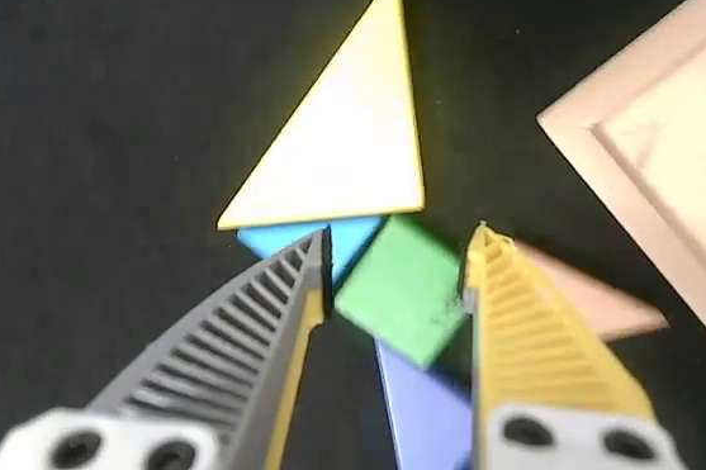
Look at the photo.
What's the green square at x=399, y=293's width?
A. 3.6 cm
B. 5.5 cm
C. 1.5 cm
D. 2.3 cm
A.
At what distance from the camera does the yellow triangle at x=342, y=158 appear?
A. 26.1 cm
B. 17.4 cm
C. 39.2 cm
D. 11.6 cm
B.
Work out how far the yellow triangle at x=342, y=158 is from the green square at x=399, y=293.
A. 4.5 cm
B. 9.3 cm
A.
